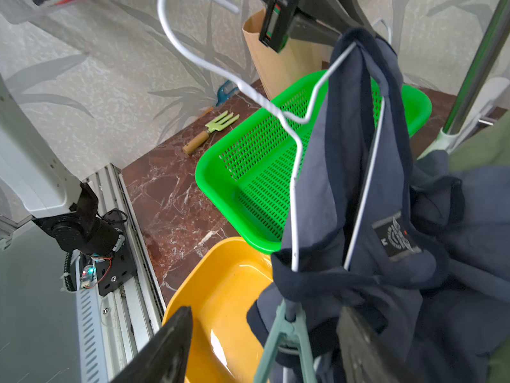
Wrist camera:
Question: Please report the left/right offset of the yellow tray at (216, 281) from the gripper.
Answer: For the yellow tray at (216, 281): 7.8cm to the left.

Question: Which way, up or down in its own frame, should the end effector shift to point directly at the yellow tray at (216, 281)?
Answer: In the gripper's own frame, pointing straight at the yellow tray at (216, 281) requires the gripper to move down.

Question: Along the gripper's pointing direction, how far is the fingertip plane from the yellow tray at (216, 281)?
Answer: I'd say 18.6cm.

